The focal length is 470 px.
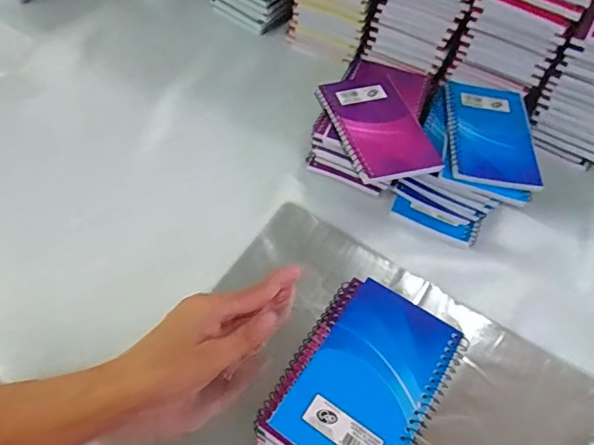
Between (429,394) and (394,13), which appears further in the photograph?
(394,13)

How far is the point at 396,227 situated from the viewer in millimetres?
464

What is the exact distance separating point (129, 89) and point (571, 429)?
1.872ft

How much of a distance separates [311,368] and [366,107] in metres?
0.272

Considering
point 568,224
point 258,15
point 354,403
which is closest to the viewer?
point 354,403

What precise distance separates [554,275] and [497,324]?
8.4 cm

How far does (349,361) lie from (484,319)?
158 millimetres

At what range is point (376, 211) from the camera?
472mm

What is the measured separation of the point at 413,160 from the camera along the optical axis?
0.433 meters

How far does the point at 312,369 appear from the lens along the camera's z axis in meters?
0.318

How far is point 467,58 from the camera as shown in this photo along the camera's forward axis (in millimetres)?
521

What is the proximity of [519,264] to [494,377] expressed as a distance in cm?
11.8

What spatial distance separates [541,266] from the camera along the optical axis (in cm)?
44.9

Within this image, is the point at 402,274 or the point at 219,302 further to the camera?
the point at 402,274

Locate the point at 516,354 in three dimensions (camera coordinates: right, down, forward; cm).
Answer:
(18.5, 11.1, 39.9)

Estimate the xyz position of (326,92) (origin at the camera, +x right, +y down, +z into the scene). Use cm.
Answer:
(3.0, -13.4, 48.4)

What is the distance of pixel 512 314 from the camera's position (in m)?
0.421

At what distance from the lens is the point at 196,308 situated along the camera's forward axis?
0.331 meters

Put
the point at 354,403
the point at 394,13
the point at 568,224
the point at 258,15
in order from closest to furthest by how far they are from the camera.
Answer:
the point at 354,403
the point at 568,224
the point at 394,13
the point at 258,15

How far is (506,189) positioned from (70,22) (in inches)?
22.97

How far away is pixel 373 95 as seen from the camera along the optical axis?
48.3 cm

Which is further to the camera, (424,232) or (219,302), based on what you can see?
(424,232)

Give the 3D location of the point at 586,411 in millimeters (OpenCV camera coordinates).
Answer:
(226, 148, 368)
